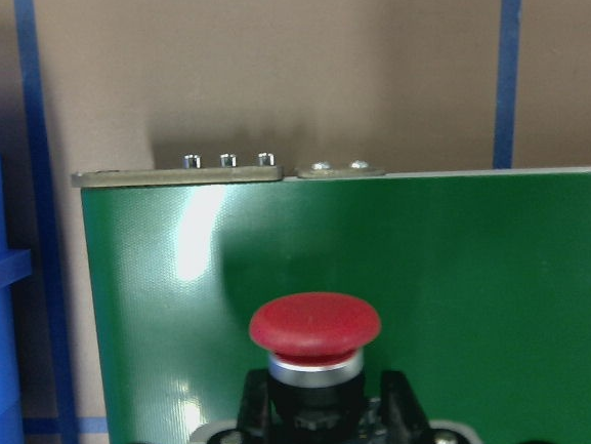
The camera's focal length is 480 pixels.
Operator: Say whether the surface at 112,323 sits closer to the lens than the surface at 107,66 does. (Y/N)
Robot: Y
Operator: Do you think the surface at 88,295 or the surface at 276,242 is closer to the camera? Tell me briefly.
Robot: The surface at 276,242 is closer to the camera.
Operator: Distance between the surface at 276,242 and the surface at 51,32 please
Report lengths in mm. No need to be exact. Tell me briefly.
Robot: About 163 millimetres.
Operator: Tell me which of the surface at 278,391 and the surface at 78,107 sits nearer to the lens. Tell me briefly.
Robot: The closer one is the surface at 278,391.
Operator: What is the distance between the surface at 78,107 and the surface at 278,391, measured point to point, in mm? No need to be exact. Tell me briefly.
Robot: The distance is about 187 millimetres.
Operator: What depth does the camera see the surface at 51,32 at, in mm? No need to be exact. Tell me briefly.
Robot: Its depth is about 243 millimetres.
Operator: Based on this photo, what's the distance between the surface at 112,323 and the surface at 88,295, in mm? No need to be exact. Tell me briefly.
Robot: roughly 82 millimetres
